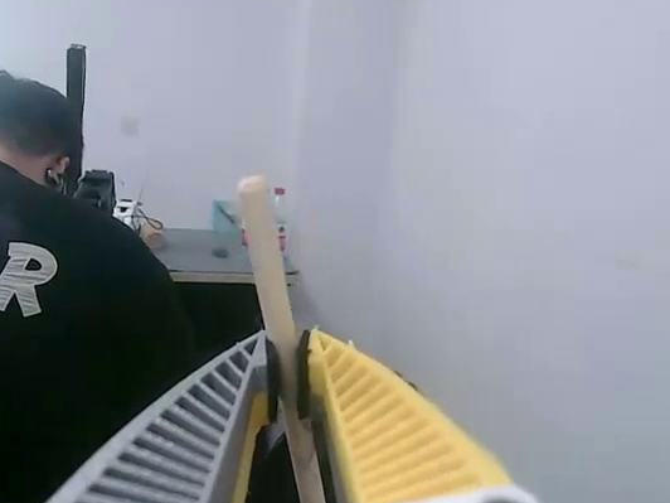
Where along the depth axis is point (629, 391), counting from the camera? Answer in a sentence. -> Point (629, 391) sits 0.63 metres from the camera.
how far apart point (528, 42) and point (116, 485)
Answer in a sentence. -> The straight-line distance between point (528, 42) and point (116, 485) is 0.82 metres.
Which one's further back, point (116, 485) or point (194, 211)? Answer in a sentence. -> Out of point (116, 485) and point (194, 211), the one further from the camera is point (194, 211).
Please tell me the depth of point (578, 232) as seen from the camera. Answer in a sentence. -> The camera is separated from point (578, 232) by 0.70 metres.
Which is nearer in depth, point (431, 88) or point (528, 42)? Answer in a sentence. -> Of point (431, 88) and point (528, 42), the one in front from the camera's view is point (528, 42).
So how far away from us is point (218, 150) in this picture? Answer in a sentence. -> The distance from the camera to point (218, 150) is 1.64 metres.
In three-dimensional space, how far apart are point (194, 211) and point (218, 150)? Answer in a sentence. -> The distance of point (194, 211) from point (218, 150) is about 0.19 metres.
